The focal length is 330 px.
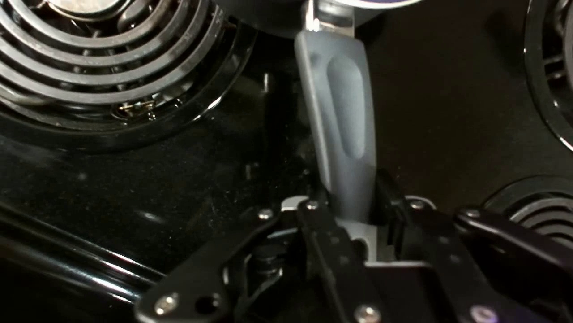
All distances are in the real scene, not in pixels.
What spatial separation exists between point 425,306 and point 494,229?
49mm

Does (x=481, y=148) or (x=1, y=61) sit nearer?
(x=1, y=61)

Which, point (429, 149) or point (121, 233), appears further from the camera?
point (429, 149)

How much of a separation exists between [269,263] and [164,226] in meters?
0.15

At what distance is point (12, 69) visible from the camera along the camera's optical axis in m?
0.21

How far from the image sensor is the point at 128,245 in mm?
237

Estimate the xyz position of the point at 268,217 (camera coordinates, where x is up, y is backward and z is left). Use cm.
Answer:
(-2.0, -11.8, 0.7)

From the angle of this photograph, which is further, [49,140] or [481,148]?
[481,148]

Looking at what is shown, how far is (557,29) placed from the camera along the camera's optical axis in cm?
29.5

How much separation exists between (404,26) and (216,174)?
0.637 ft

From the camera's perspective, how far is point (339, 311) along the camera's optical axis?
0.07m

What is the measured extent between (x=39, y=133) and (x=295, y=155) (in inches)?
6.95

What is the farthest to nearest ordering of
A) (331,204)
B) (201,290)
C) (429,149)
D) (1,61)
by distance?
(429,149) > (1,61) > (331,204) > (201,290)

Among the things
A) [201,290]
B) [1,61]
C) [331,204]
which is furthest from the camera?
[1,61]

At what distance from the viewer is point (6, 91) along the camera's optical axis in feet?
0.68

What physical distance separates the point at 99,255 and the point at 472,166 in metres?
0.31

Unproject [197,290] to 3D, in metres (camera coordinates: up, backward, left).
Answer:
(-0.033, -0.084, 0.023)

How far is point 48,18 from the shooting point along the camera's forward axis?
0.21 metres

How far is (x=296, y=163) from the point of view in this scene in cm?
26.1

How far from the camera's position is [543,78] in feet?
0.98

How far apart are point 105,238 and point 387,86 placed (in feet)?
0.80

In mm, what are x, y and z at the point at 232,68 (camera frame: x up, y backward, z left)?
(70, -246, 42)

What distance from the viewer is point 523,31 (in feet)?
0.97
